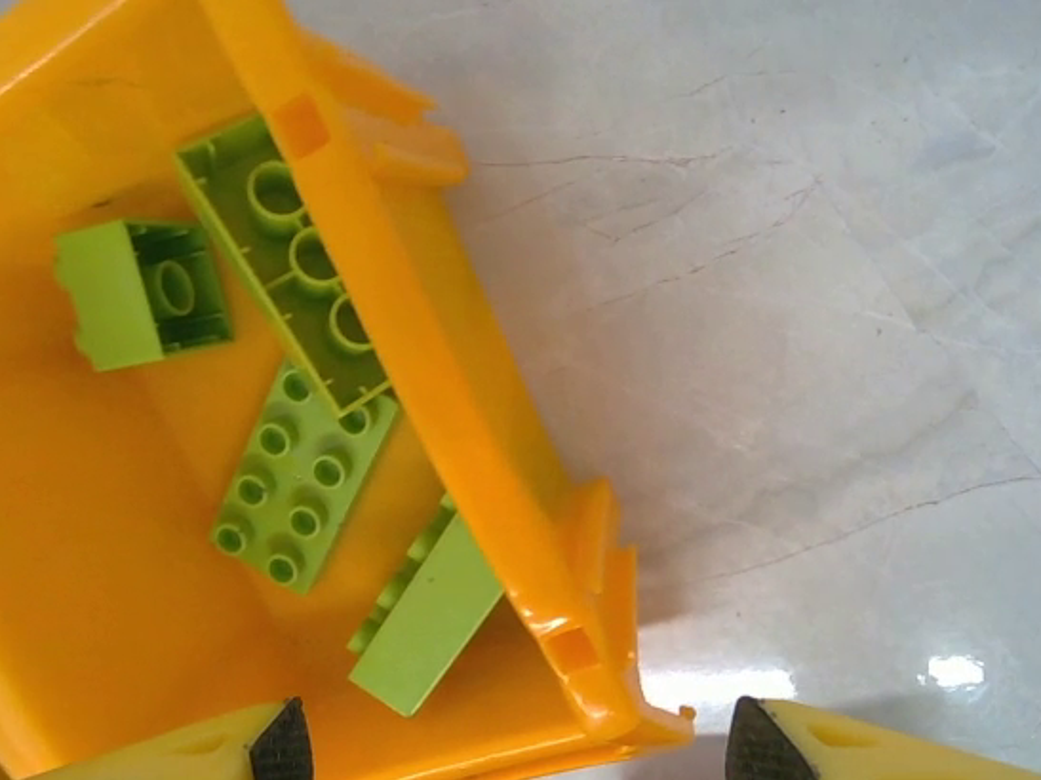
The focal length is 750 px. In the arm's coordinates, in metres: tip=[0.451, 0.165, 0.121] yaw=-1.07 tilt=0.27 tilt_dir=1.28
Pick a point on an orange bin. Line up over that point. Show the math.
Orange bin: at (77, 609)
Spot straight below the gripper: (549, 632)
Error right in the picture ≈ -0.108 m
Error up in the picture ≈ -0.015 m, ignoring height (the point only appears above the landing spot because of the viewpoint)
Picture right, in the arm's axes = (cos(yaw), sin(yaw)) = (cos(-1.07), sin(-1.07)) = (0.480, -0.877)
Picture up, in the arm's axes = (-sin(yaw), cos(yaw)) = (0.877, 0.480)
Move = error right × picture right + error up × picture up = -0.108 × (0.480, -0.877) + (-0.015) × (0.877, 0.480) = (-0.065, 0.088) m
Target = tip + move = (0.451, 0.165) + (-0.065, 0.088) = (0.386, 0.253) m
Distance to move = √((-0.065)² + 0.088²) = 0.109 m
Lined up before moving (within 0.02 m)? 0.109 ≥ 0.02, so no
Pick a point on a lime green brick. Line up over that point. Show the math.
Lime green brick: at (309, 457)
Spot straight below the gripper: (549, 632)
Error right in the picture ≈ -0.072 m
Error up in the picture ≈ 0.008 m
Picture right, in the arm's axes = (cos(yaw), sin(yaw)) = (cos(-1.07), sin(-1.07)) = (0.480, -0.877)
Picture up, in the arm's axes = (-sin(yaw), cos(yaw)) = (0.877, 0.480)
Move = error right × picture right + error up × picture up = -0.072 × (0.480, -0.877) + 0.008 × (0.877, 0.480) = (-0.028, 0.067) m
Target = tip + move = (0.451, 0.165) + (-0.028, 0.067) = (0.423, 0.232) m
Distance to move = √((-0.028)² + 0.067²) = 0.073 m
Lined up before moving (within 0.02 m)? 0.073 ≥ 0.02, so no
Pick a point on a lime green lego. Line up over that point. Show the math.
Lime green lego: at (143, 286)
Spot straight below the gripper: (549, 632)
Error right in the picture ≈ -0.098 m
Error up in the picture ≈ 0.052 m
Picture right, in the arm's axes = (cos(yaw), sin(yaw)) = (cos(-1.07), sin(-1.07)) = (0.480, -0.877)
Picture up, in the arm's axes = (-sin(yaw), cos(yaw)) = (0.877, 0.480)
Move = error right × picture right + error up × picture up = -0.098 × (0.480, -0.877) + 0.052 × (0.877, 0.480) = (-0.001, 0.111) m
Target = tip + move = (0.451, 0.165) + (-0.001, 0.111) = (0.450, 0.276) m
Distance to move = √((-0.001)² + 0.111²) = 0.111 m
Lined up before moving (within 0.02 m)? 0.111 ≥ 0.02, so no
